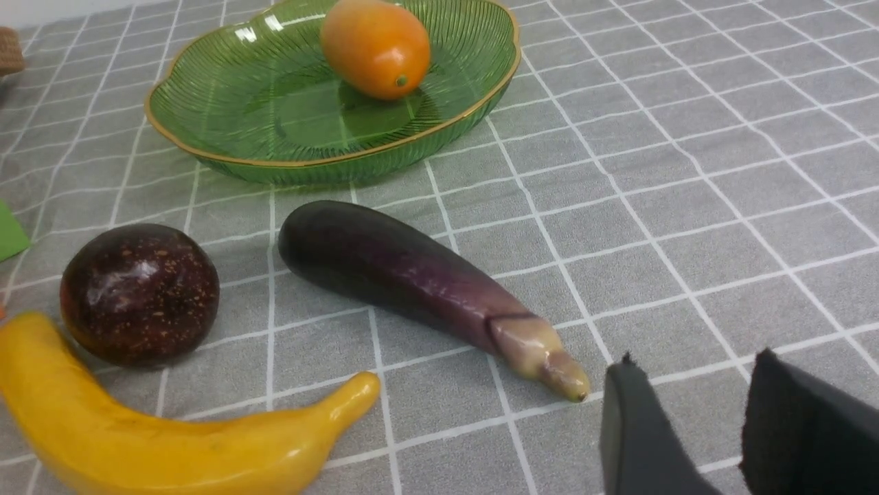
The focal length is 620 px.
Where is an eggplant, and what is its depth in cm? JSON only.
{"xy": [349, 248], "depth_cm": 28.1}
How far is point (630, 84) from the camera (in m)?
0.421
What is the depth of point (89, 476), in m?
0.212
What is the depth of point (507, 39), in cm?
41.8
